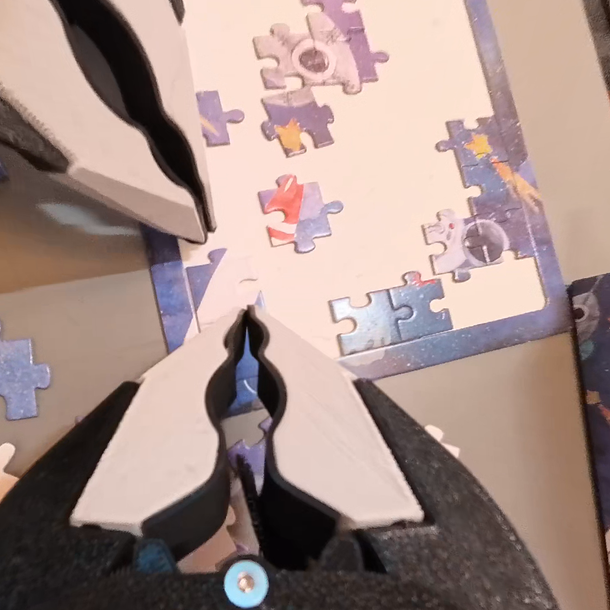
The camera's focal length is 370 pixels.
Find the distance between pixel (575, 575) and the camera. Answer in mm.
Depth: 194 mm.
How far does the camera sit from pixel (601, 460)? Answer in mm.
Approximately 208 mm.
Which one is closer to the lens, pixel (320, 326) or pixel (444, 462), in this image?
Pixel (444, 462) is closest.
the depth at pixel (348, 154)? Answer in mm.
Roughly 203 mm.
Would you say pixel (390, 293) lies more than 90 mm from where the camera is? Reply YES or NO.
YES
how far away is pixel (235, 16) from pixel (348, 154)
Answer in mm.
Somewhere around 87 mm.
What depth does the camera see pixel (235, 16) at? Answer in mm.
Pixel (235, 16) sits about 197 mm away.
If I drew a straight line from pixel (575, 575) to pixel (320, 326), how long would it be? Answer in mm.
About 182 mm.
